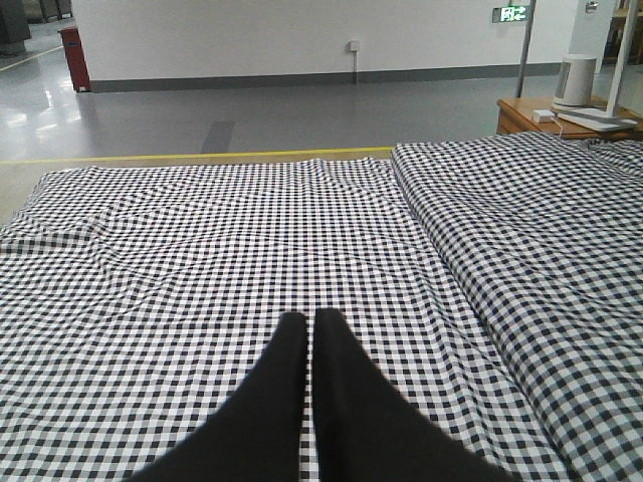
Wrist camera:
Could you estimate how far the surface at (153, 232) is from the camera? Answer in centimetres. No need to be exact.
110 centimetres
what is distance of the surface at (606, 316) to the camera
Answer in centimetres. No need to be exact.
68 centimetres
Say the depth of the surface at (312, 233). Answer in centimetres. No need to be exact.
108 centimetres
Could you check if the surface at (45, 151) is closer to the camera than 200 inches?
Yes
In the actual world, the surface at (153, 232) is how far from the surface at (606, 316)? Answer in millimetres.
870 millimetres
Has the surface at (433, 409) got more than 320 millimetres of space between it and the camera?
Yes
